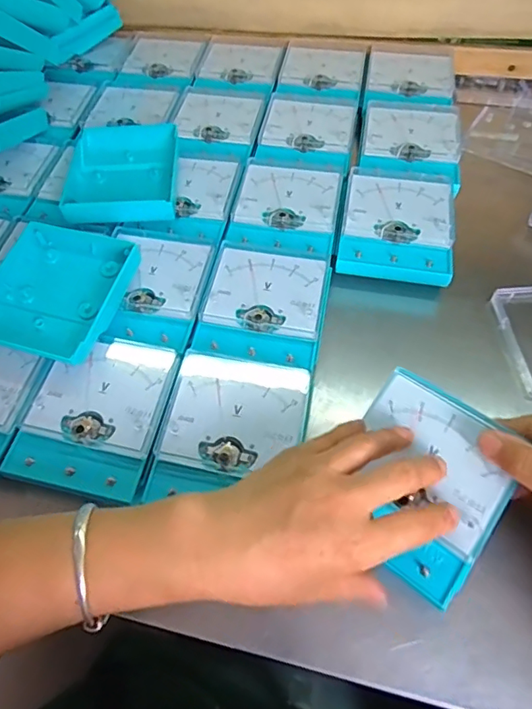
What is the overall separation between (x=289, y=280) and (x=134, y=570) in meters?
0.250

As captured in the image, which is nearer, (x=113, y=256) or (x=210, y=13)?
(x=113, y=256)

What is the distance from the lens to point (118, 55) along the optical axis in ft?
1.971

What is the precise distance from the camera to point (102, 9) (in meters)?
0.564

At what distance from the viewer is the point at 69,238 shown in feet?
1.431

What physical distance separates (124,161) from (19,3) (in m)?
0.194

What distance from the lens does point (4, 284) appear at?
408 millimetres

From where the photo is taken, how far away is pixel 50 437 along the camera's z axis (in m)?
0.362

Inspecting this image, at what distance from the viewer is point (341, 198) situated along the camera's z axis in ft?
1.550

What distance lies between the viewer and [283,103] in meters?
0.549

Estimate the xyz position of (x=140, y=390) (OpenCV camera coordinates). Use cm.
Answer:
(-9.4, 2.6, 38.2)

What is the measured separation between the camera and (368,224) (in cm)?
45.9

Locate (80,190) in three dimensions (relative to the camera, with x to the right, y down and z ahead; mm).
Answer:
(-179, -159, 470)

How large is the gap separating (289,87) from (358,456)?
45.9 cm

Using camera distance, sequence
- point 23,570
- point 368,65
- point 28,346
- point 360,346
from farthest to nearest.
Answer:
point 368,65, point 360,346, point 28,346, point 23,570

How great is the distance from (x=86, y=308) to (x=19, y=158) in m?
0.238

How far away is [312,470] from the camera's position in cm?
29.5

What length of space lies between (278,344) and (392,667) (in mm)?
218

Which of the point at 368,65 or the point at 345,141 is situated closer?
the point at 345,141

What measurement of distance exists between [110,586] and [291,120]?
0.471 meters

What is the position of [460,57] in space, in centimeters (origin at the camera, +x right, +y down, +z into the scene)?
(22.9, -35.0, 57.5)

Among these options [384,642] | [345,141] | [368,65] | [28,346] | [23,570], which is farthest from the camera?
[368,65]

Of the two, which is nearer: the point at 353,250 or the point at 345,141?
the point at 353,250
